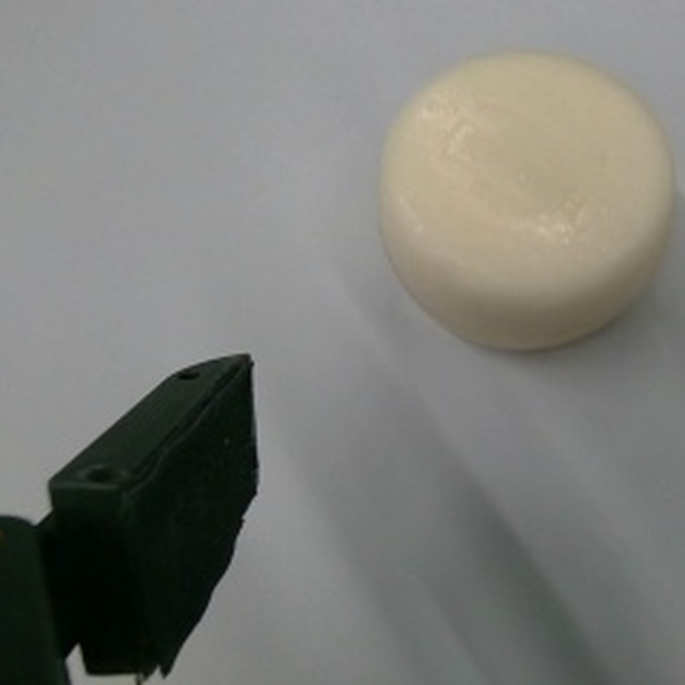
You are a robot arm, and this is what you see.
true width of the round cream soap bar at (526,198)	62 mm
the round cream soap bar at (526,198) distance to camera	130 mm
